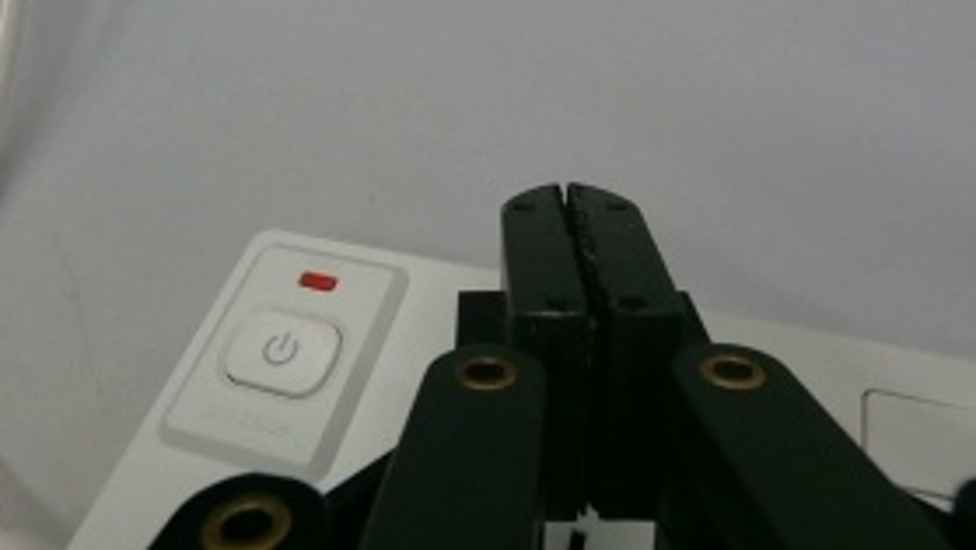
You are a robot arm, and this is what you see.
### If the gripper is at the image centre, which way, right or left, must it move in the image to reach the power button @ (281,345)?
left

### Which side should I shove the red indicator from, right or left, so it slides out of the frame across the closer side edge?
right

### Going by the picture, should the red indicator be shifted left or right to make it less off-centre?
right

